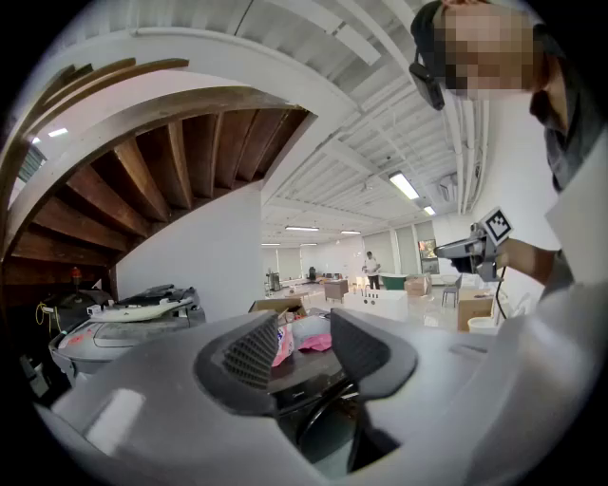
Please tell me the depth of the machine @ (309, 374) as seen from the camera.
It's 0.433m away.

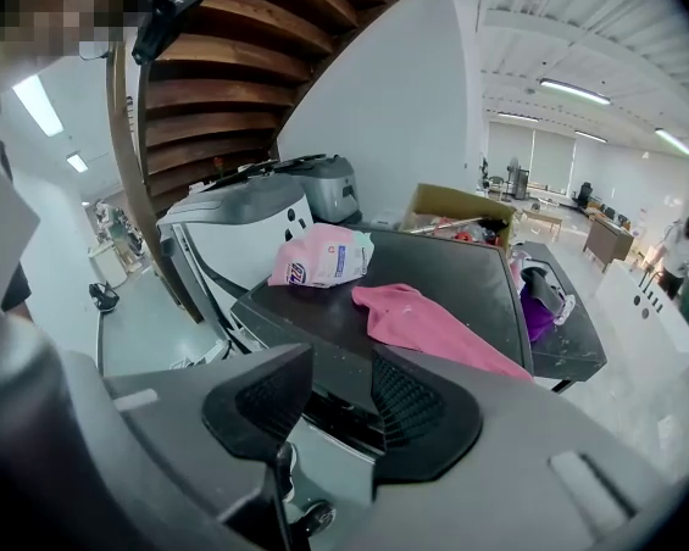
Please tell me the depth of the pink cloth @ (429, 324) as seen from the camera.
It's 0.290m away.

